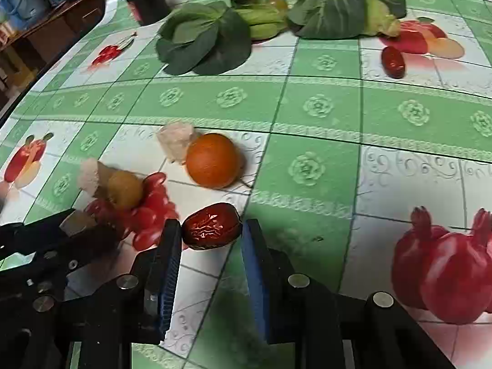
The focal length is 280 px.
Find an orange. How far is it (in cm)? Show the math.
Location: (212, 157)
Opposite edges: (193, 142), (233, 181)
Size in pixels = sqrt((233 - 193)**2 + (181 - 142)**2) = 56 px
Real size ~ 3.1 cm
Distance from the camera = focal length * real size / size in pixels = 280 * 3.1 / 56 = 15.5 cm
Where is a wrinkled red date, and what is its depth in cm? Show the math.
Location: (212, 227)
Opposite edges: (204, 208), (217, 247)
Size in pixels = sqrt((217 - 204)**2 + (247 - 208)**2) = 41 px
Real size ~ 1.8 cm
Distance from the camera = focal length * real size / size in pixels = 280 * 1.8 / 41 = 12.3 cm
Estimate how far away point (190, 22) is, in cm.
25.8
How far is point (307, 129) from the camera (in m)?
0.171
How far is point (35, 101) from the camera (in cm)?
39.0
